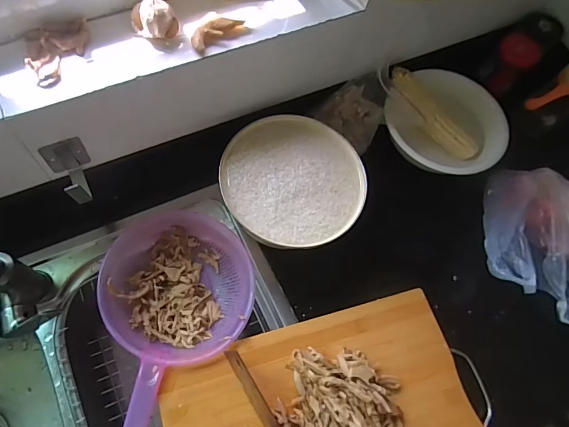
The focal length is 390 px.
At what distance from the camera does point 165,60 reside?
434 millimetres

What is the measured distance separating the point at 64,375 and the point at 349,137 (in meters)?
0.541

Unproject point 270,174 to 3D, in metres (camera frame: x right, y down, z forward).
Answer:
(-0.023, -0.054, 0.547)

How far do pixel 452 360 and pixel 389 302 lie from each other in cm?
10.6

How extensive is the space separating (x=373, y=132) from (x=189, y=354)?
443mm

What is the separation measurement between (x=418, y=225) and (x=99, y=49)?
0.534 metres

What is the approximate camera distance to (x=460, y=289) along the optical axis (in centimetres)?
64.4

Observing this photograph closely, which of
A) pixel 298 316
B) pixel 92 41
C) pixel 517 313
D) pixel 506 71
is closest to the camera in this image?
pixel 92 41

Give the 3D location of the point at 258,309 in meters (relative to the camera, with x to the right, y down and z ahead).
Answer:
(-0.042, 0.146, 0.599)

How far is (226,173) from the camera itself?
21.05 inches

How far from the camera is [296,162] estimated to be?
0.561m

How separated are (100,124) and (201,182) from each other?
22.6 centimetres

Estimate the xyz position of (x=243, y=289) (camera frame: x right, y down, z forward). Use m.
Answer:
(-0.060, 0.108, 0.555)

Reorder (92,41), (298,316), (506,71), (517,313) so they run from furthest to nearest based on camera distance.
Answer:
1. (506,71)
2. (517,313)
3. (298,316)
4. (92,41)

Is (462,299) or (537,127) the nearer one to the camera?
(462,299)

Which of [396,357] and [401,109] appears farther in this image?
[401,109]

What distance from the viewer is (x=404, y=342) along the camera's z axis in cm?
57.3

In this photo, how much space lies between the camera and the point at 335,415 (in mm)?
494

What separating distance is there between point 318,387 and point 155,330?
0.770 feet

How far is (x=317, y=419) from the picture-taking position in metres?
0.498

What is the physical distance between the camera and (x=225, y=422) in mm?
485

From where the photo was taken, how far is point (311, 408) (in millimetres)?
504

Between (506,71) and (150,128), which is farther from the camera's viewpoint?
(506,71)
